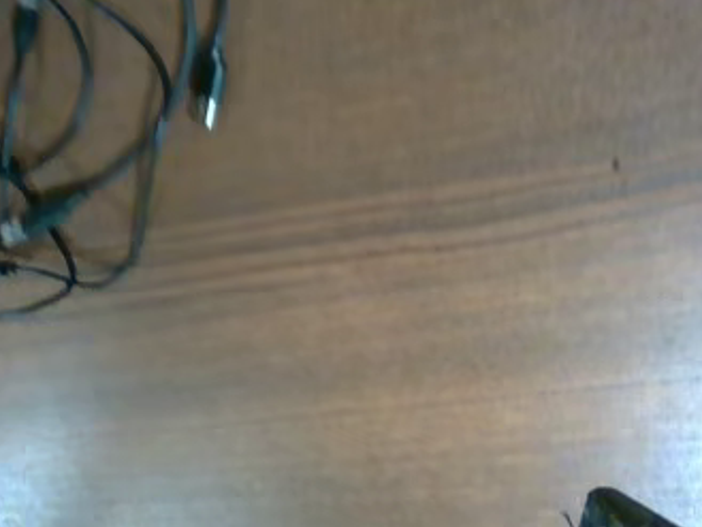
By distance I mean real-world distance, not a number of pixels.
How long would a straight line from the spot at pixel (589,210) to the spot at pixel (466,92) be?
71 mm
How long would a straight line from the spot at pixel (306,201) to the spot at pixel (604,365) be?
149 mm
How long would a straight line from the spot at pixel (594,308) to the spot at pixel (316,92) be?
151 mm
